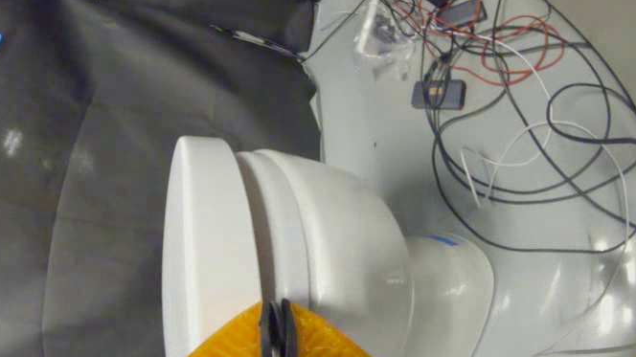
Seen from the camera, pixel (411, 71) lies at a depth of 551 mm.
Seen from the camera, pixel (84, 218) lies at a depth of 523 mm.
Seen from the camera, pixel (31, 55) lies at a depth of 493 mm.
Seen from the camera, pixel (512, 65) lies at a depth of 362 mm.
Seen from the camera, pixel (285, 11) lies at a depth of 899 mm.
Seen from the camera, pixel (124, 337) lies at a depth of 483 mm.
